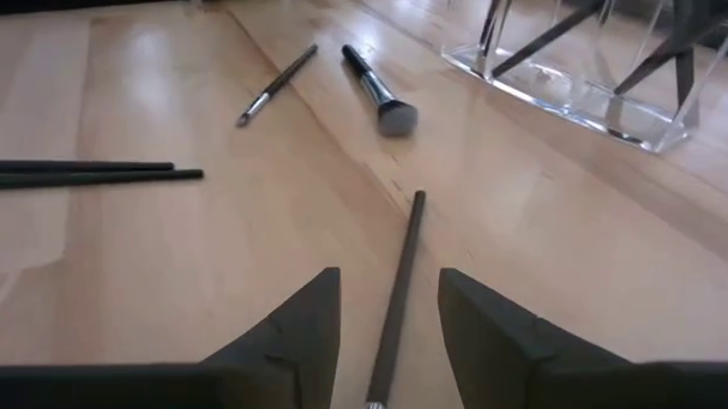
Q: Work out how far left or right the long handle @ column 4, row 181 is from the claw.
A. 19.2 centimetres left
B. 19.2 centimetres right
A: A
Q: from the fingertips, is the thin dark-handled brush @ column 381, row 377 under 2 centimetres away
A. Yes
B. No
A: B
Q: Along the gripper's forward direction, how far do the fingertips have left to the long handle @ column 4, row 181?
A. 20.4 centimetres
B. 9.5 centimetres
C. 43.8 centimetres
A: B
